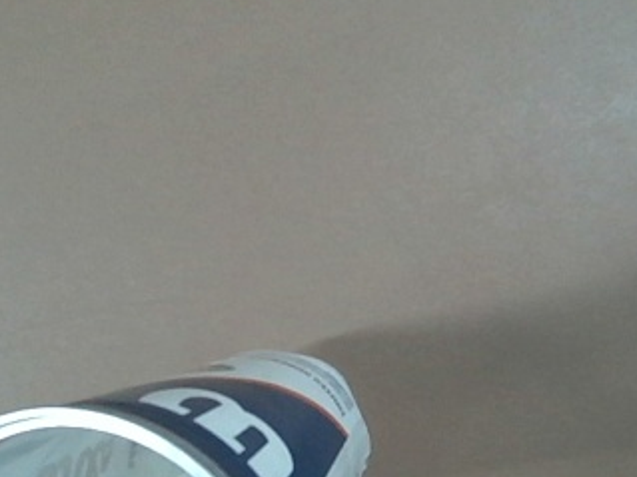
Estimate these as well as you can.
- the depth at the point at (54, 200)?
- Approximately 37.2 cm
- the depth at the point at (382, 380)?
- Approximately 35.8 cm
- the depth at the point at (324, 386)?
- Approximately 23.2 cm
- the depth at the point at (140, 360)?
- Approximately 36.4 cm
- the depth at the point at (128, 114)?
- Approximately 37.4 cm
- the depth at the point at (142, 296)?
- Approximately 36.6 cm
